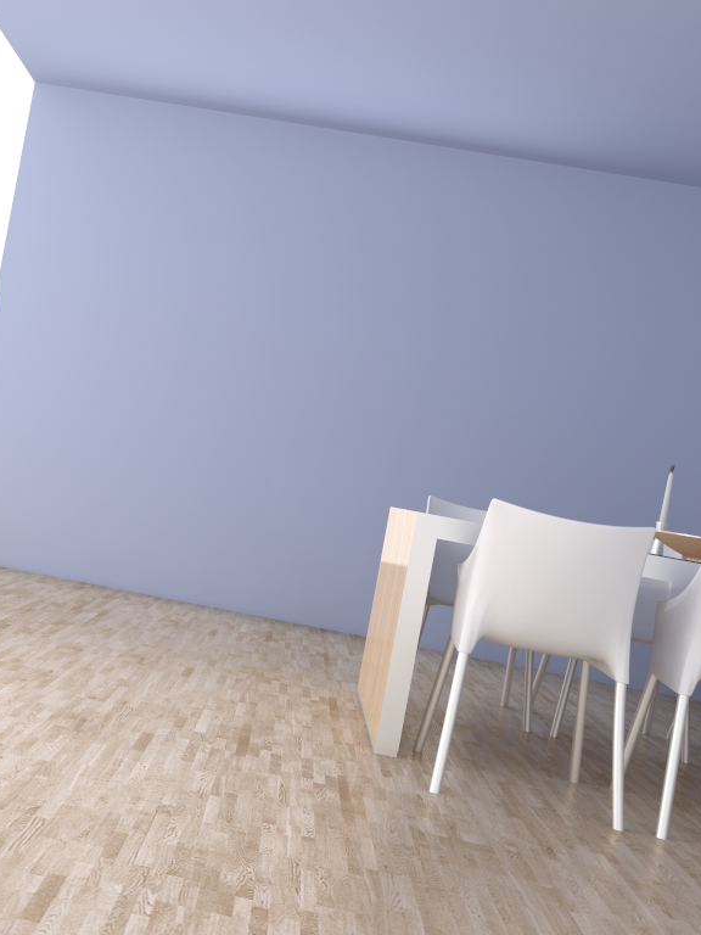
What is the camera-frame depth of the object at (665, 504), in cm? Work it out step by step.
Edges: (674, 467), (654, 555)
Physical span parallel to the image plane ≈ 32.9 cm
Span in pixels = √((674 − 654)² + (555 − 467)²) = 90 px
Focal length ≈ 1080 px
Distance = focal length × physical span ÷ span in pixels = 1080 × 32.9 ÷ 90 = 394.8 cm
